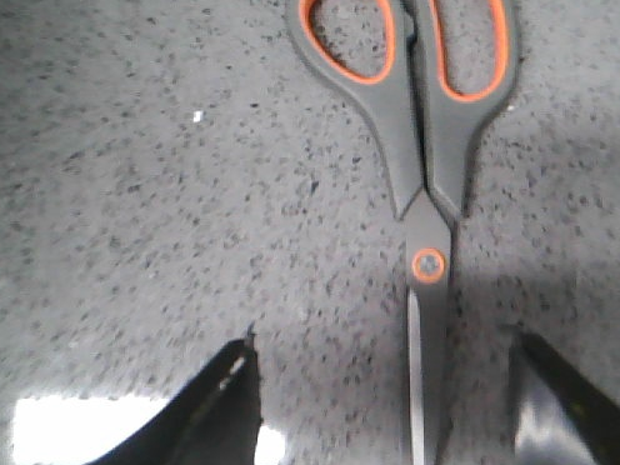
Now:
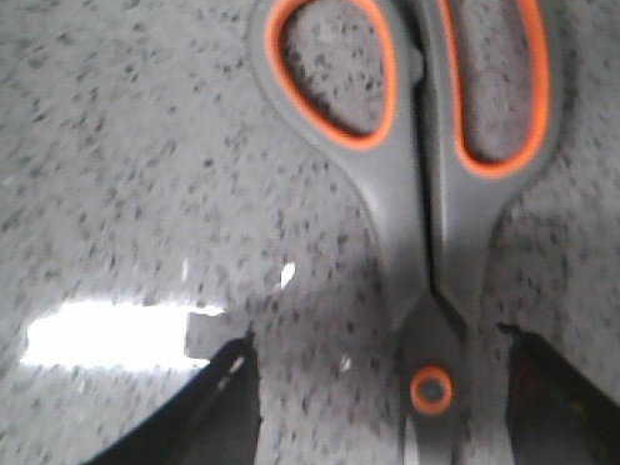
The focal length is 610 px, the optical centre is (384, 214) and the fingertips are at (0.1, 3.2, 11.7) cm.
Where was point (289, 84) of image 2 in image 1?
[316, 42]
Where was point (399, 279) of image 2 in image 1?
[401, 179]
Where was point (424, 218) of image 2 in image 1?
[418, 136]
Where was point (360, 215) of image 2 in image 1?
[369, 139]
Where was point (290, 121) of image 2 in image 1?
[316, 67]
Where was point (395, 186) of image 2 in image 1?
[396, 112]
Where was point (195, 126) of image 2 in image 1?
[246, 79]
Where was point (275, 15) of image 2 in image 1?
out of view
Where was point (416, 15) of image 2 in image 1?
out of view
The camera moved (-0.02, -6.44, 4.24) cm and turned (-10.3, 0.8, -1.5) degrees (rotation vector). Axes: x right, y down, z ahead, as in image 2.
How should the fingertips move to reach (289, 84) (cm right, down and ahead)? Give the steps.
Same point in image 1: (316, 42)
Lens distortion: small
Without the rotation = (316, 42) rotated by (10.3, -0.8, 1.5) degrees = (309, -87)
Shift in y = -87 - 84 = -171 px
Pixels from centre = -87 - 214 = -301 px
Depth = (focal length * move down - pixels from centre * move ahead) / shift = (610 * (-6.44) - (-301) * 4.24) / (-171) = (-3928.4 - (-1276.24)) / (-171) = -2652.16 / (-171) = 15.5 cm
Right of the camera = (x - centre x) * depth / focal length = (289 - 384) * 15.5 / 610 = -2.4 cm
Down from the camera = (y - centre y) * depth / focal length = (84 - 214) * 15.5 / 610 = -3.3 cm
From the fingertips = (right, down, depth) - fingertips = (-2.4, -3.3, 15.5) - (0.1, 3.2, 11.7) = (-2.5, -6.5, 3.8) cm
Between the fingers? no
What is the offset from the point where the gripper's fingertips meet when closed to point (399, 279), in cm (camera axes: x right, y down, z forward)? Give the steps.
Same point in image 1: (401, 179)
Lens distortion: small
Without the rotation = (401, 179) rotated by (10.3, -0.8, 1.5) degrees = (395, 67)
Shift in y = 67 - 279 = -212 px
Pixels from centre = 67 - 214 = -147 px
Depth = (focal length * move down - pixels from centre * move ahead) / shift = (610 * (-6.44) - (-147) * 4.24) / (-212) = (-3928.4 - (-623.28)) / (-212) = -3305.12 / (-212) = 15.6 cm
Right of the camera = (x - centre x) * depth / focal length = (399 - 384) * 15.6 / 610 = 0.4 cm
Down from the camera = (y - centre y) * depth / focal length = (279 - 214) * 15.6 / 610 = 1.7 cm
From the fingertips = (right, down, depth) - fingertips = (0.4, 1.7, 15.6) - (0.1, 3.2, 11.7) = (0.3, -1.5, 3.9) cm
Between the fingers? no
